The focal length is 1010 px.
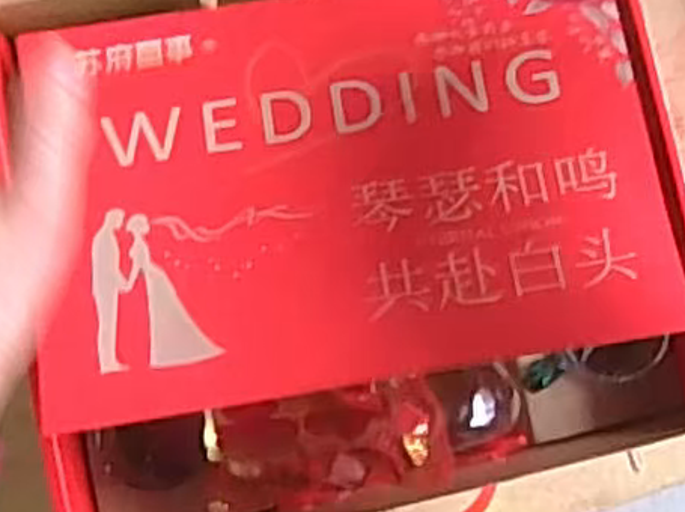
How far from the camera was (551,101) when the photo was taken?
0.493 m

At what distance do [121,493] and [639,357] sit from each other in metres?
0.276

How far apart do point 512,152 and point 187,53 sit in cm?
17.0

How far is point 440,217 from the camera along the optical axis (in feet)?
1.576

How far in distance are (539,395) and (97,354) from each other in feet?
0.770

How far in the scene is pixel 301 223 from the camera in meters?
0.479

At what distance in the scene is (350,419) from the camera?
1.558ft

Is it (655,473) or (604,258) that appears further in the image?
(655,473)

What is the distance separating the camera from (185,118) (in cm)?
49.7

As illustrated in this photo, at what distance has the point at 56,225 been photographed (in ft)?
1.105

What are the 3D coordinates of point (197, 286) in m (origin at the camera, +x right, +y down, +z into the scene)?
(-0.067, 0.014, 0.474)

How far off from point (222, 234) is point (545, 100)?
171 millimetres

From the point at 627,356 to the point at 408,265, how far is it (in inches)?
5.56

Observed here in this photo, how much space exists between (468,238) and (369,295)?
0.178 feet

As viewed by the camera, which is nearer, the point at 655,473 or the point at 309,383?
the point at 309,383

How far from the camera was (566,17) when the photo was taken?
1.638 ft

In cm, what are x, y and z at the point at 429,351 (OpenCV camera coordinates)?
(4.0, 4.4, 47.1)

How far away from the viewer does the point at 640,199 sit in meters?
0.480

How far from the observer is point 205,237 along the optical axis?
1.572 feet

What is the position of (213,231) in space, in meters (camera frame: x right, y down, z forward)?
(-0.061, -0.012, 0.480)
